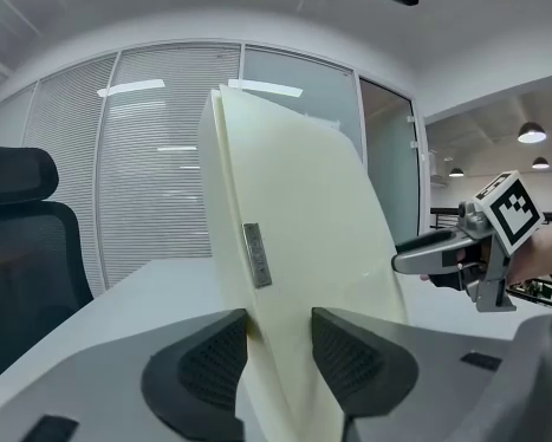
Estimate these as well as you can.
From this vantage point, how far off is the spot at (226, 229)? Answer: 11.2 centimeters
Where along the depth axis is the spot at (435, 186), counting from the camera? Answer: 346.2 centimeters
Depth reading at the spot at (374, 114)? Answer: 173.6 centimeters
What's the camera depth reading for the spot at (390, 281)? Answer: 16.4 centimeters
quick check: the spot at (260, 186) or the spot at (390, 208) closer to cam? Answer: The spot at (260, 186)
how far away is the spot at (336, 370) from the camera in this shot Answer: 7.1 centimeters
